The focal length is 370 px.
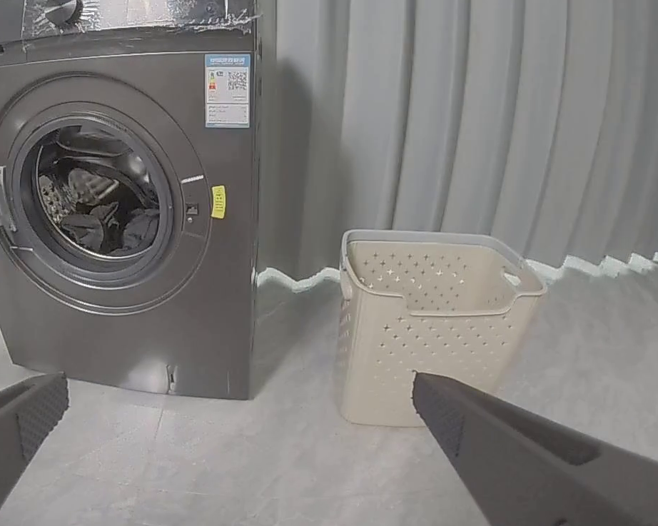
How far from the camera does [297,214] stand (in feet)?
3.916

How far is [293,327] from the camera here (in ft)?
3.536

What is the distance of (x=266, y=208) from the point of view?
116.9cm

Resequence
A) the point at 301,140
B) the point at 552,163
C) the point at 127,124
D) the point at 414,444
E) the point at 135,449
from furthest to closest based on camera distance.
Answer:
the point at 552,163
the point at 301,140
the point at 414,444
the point at 135,449
the point at 127,124

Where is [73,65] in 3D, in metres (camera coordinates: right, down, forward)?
(-0.379, -0.294, 0.418)

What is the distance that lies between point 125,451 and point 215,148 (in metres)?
0.614

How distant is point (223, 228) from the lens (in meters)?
0.591

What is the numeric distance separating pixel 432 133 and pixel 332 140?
0.315m

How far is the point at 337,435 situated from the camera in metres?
0.774

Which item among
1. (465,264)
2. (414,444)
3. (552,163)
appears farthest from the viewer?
(552,163)

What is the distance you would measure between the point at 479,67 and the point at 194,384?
1.187 meters

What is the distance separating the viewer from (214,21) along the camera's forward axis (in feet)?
1.390

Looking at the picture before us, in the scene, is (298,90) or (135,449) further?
(298,90)

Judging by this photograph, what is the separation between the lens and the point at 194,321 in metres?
0.675

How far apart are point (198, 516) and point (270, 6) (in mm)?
1219

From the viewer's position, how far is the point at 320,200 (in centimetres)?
118.5

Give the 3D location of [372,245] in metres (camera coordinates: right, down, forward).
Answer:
(0.098, -0.037, 0.856)

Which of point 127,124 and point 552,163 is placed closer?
point 127,124

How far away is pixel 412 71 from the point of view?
104.1 cm

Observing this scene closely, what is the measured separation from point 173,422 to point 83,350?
0.251 m

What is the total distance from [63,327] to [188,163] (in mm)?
469

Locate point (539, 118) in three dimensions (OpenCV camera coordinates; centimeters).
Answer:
(73.3, -44.7, 115.3)
